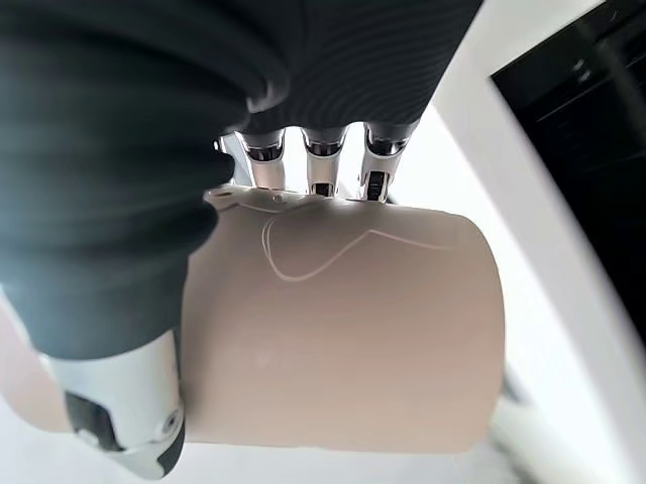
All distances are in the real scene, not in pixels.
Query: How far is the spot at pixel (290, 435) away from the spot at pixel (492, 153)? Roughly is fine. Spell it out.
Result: twenty-three centimetres
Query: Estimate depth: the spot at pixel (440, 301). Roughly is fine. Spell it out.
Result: eleven centimetres
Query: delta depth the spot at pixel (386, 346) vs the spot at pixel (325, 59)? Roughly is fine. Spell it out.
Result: four centimetres
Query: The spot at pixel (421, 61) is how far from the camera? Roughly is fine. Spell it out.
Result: seven centimetres
